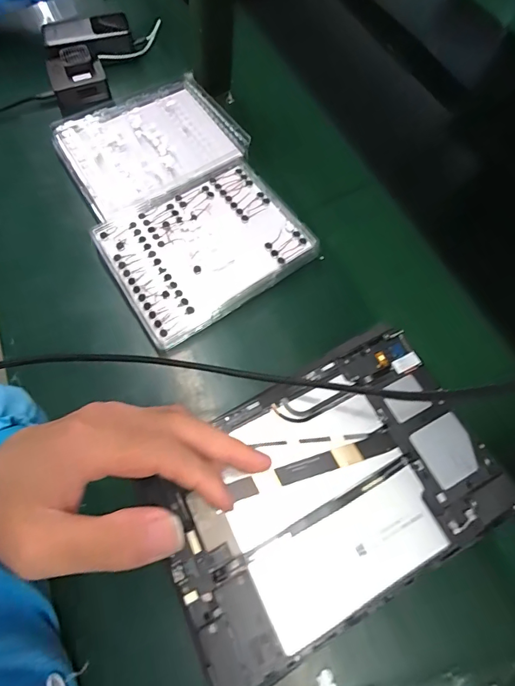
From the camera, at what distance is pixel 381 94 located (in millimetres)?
628

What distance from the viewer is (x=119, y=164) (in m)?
0.483

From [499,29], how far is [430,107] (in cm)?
47.7

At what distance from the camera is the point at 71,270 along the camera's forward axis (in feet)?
1.499

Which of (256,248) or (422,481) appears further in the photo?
(256,248)

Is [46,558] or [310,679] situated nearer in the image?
[46,558]

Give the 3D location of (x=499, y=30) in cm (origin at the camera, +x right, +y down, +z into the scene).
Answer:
(53.6, -69.8, 85.8)

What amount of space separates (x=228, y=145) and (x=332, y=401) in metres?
0.360

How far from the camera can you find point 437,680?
37.6 centimetres

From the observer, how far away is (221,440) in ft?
0.757

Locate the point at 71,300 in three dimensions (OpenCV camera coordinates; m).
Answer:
(-0.214, -0.052, 0.452)

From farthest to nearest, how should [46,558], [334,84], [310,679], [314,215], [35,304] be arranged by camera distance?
[334,84] > [314,215] > [35,304] > [310,679] > [46,558]

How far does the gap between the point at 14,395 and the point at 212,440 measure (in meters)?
0.154

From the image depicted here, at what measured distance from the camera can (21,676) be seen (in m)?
0.269

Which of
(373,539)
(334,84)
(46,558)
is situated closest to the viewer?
(46,558)

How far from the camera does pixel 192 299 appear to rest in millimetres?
438

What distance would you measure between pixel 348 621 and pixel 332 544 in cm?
4.2

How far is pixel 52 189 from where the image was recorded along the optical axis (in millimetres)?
488

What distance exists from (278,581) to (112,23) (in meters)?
0.752

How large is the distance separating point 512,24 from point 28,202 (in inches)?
41.01

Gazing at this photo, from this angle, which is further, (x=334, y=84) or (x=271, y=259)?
(x=334, y=84)

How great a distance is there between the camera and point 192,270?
452mm

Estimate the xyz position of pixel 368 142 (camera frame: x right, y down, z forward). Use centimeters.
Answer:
(18.4, -33.9, 65.8)
